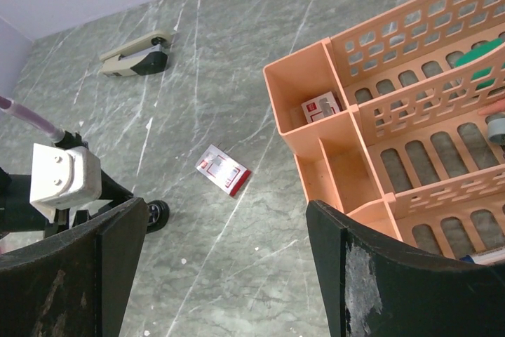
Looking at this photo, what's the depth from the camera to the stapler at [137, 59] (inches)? About 20.4 in from the camera.
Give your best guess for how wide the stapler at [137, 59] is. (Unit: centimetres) Around 6.0 cm, I'd say.
